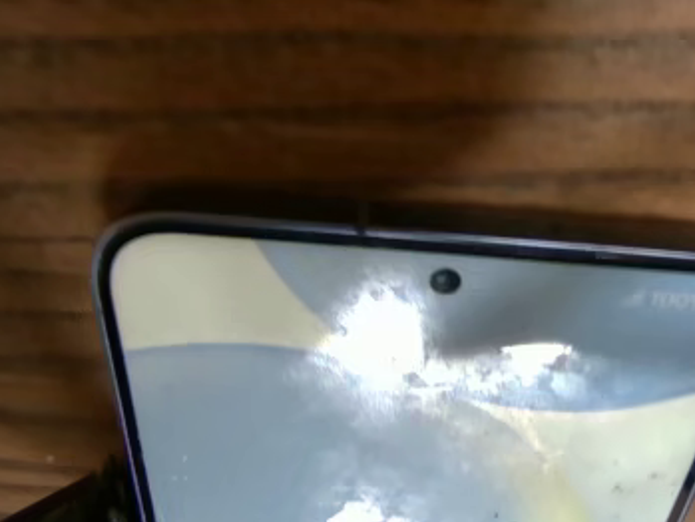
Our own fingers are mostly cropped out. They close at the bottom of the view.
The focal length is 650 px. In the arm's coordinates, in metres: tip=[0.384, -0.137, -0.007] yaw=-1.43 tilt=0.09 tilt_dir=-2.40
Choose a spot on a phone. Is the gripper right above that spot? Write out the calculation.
Phone: at (427, 403)
Where the gripper would land: (437, 502)
Offset right in the image ≈ -0.002 m
Offset up in the image ≈ 0.021 m
Image right, in the arm's axes = (cos(yaw), sin(yaw)) = (cos(-1.43), sin(-1.43)) = (0.140, -0.990)
Image up, in the arm's axes = (-sin(yaw), cos(yaw)) = (0.990, 0.140)
Move = offset right × image right + offset up × image up = -0.002 × (0.140, -0.990) + 0.021 × (0.990, 0.140) = (0.021, 0.005) m
Goal = tip + move = (0.384, -0.137) + (0.021, 0.005) = (0.405, -0.132) m
Distance to move = √(0.021² + 0.005²) = 0.022 m
Lined up (within 0.02 m)? 0.022 ≥ 0.02, so no
